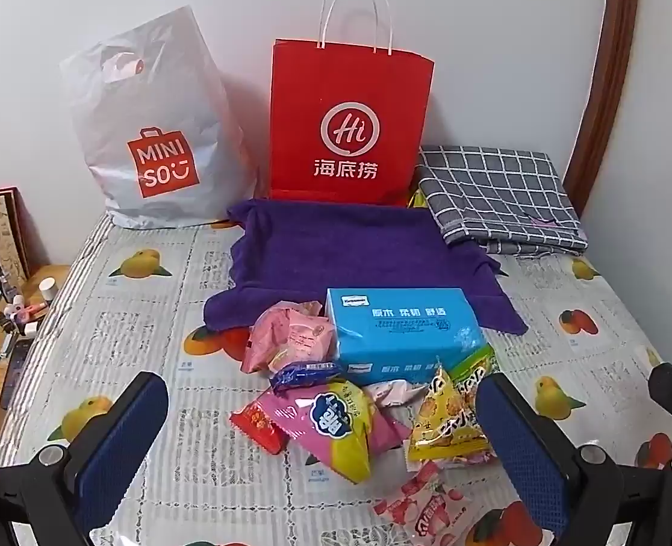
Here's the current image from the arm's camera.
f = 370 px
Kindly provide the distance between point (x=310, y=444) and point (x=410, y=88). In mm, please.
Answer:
Approximately 465 mm.
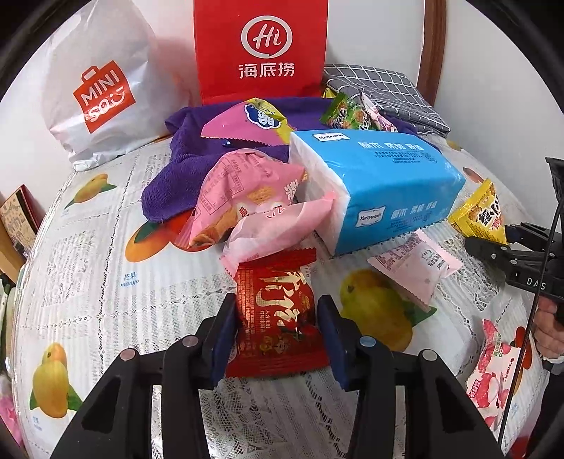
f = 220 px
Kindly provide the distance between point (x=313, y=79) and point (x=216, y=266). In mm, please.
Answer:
Approximately 377 mm.
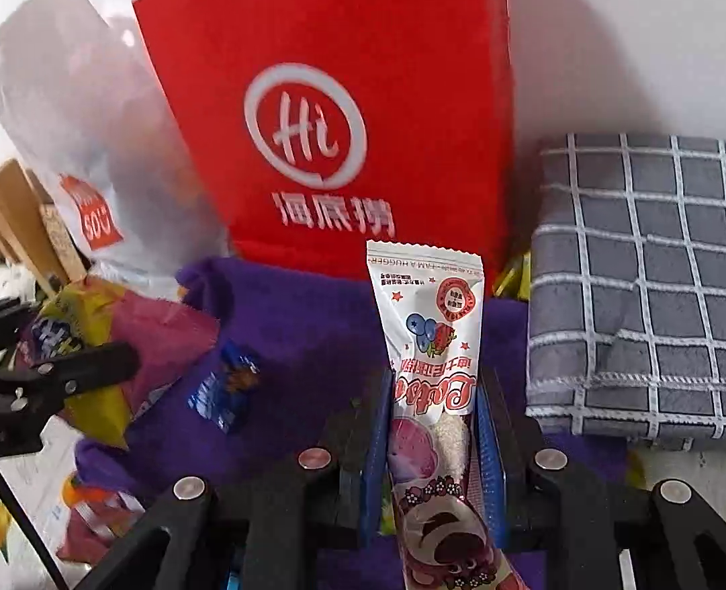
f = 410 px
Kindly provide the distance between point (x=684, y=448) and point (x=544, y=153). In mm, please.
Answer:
Approximately 239 mm.
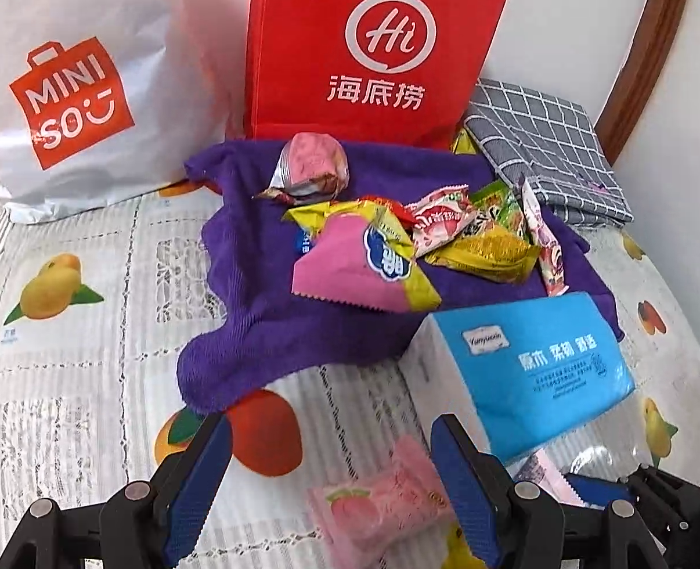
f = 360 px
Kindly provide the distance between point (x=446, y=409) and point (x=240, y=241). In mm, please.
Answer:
Approximately 162 mm.
